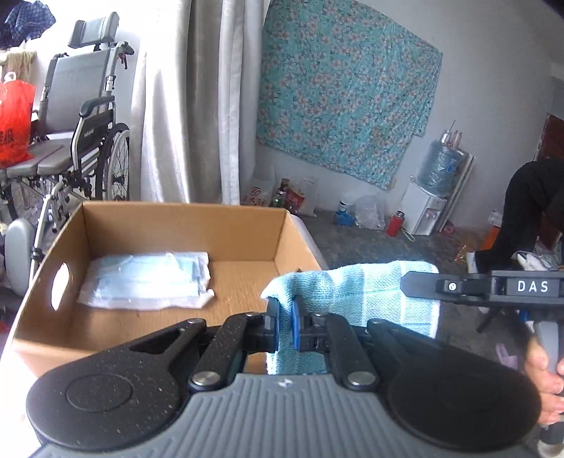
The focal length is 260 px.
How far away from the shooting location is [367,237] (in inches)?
67.12

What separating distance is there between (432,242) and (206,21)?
2.06 m

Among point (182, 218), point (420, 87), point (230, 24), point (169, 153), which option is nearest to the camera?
point (182, 218)

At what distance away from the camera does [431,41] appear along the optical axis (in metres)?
1.21

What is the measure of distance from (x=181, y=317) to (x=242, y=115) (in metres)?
0.68

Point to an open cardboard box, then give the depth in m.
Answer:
(282, 240), 0.481 m

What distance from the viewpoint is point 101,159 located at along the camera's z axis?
82.8 centimetres

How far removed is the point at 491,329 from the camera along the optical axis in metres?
1.14

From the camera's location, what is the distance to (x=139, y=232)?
40.4 centimetres

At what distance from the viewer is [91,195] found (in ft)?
2.70

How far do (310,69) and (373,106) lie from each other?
0.48 meters

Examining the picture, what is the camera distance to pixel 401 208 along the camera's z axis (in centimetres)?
195.8

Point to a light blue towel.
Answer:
(356,292)

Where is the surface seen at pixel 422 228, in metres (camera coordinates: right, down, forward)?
(1.106, -0.071, 1.909)

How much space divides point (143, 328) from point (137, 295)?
56 millimetres

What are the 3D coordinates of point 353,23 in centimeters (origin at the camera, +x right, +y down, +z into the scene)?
(39.8, -124.1, 111.4)

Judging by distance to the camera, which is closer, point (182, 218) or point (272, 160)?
point (182, 218)

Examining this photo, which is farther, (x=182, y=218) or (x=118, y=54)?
(x=118, y=54)

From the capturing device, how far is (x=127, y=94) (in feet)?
3.27
